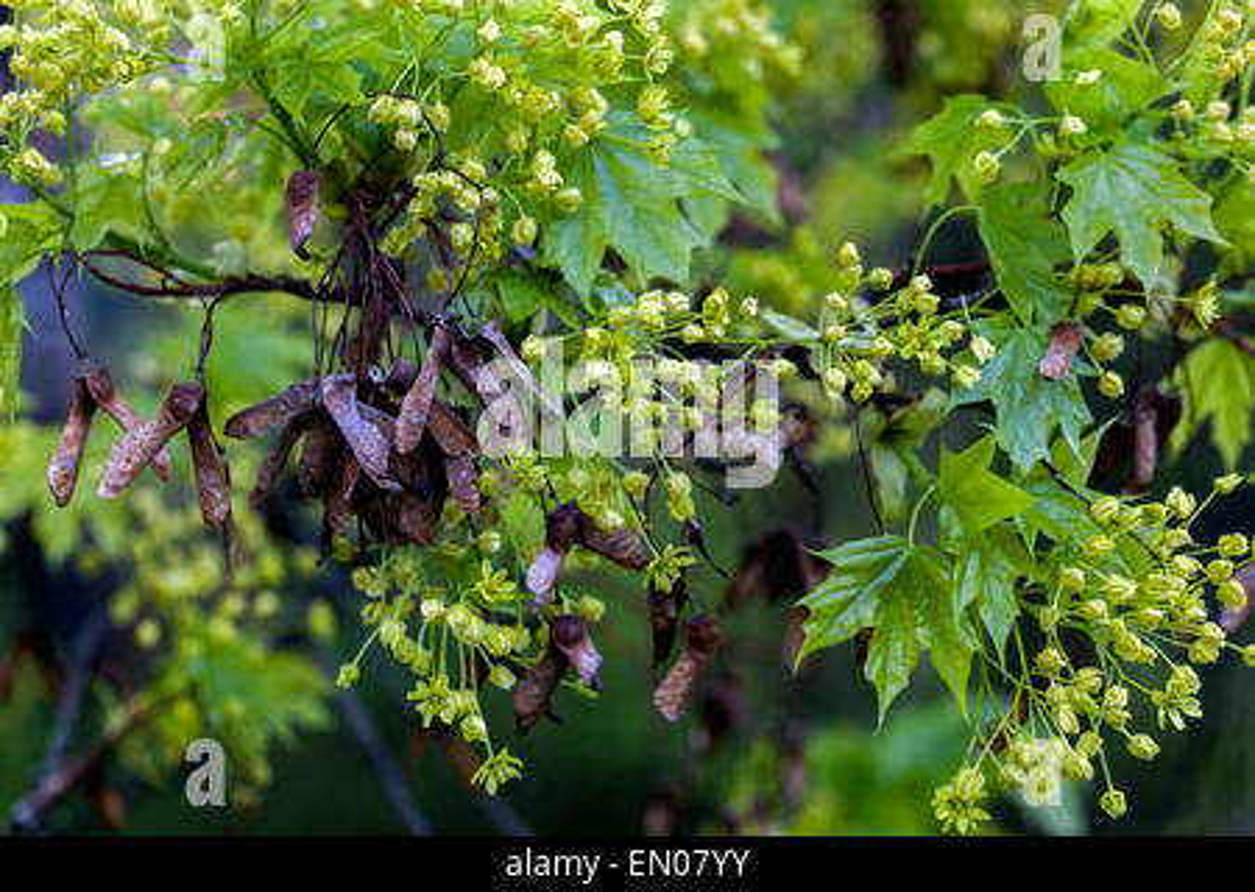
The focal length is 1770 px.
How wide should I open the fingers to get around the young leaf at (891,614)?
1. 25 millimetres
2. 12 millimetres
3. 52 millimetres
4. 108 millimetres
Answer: 3
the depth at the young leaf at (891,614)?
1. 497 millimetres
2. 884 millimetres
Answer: 1
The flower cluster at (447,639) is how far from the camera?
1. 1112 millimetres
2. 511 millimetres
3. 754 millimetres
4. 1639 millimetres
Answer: 2
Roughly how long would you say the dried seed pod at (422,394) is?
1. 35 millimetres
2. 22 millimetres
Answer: 1
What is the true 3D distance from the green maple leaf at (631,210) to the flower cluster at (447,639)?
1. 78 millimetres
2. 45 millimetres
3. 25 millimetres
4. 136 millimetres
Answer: 4
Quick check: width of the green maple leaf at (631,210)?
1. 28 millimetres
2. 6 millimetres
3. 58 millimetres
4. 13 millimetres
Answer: 3
